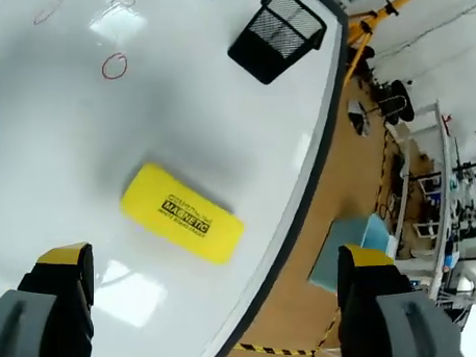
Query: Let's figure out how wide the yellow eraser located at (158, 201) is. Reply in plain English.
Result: roughly 4.6cm
